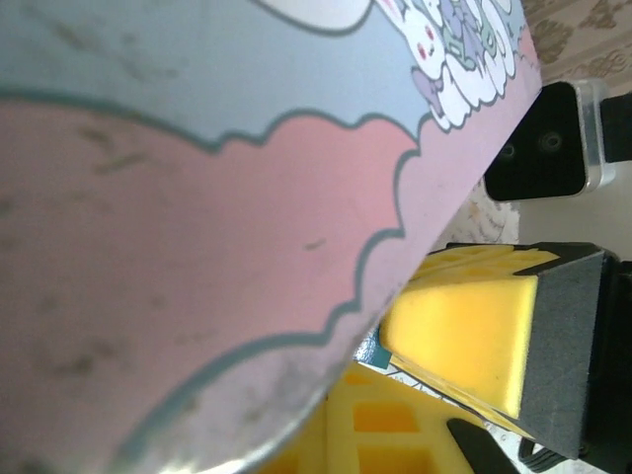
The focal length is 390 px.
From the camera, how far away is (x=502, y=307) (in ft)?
0.298

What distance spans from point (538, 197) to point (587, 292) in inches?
2.29

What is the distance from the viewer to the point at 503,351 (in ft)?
0.295

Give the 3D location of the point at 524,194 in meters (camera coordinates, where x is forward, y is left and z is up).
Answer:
(0.156, -0.084, 0.018)

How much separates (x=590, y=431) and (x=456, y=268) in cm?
6.7

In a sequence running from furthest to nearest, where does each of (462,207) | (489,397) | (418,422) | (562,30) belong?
(562,30), (462,207), (489,397), (418,422)

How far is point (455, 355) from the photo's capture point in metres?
0.093

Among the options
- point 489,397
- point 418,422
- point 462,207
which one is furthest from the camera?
point 462,207

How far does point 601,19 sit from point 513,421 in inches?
26.37

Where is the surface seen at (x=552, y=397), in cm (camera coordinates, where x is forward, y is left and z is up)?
(9.9, -6.1, -4.2)

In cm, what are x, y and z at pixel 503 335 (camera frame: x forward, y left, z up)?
(9.0, -4.3, -2.3)

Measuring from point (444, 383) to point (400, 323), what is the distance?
0.061ft

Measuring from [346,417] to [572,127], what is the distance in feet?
0.436

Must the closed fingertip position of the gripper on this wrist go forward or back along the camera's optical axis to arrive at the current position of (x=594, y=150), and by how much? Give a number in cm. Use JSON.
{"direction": "forward", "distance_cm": 4.1}

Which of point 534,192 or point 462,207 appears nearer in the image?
point 534,192

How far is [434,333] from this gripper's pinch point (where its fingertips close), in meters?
0.028

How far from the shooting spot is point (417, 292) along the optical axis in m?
0.096

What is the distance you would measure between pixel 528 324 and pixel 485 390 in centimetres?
1.9

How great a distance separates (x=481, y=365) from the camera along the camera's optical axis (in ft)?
0.298

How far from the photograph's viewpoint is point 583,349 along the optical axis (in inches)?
4.19

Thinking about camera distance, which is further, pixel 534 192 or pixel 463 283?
pixel 534 192

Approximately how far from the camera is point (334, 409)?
67mm

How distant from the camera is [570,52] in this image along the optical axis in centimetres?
56.4

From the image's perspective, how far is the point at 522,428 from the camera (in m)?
0.093

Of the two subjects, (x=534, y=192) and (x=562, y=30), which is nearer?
(x=534, y=192)

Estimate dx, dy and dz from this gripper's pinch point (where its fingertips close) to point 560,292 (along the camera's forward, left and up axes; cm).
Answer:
(0.5, -6.1, 2.0)
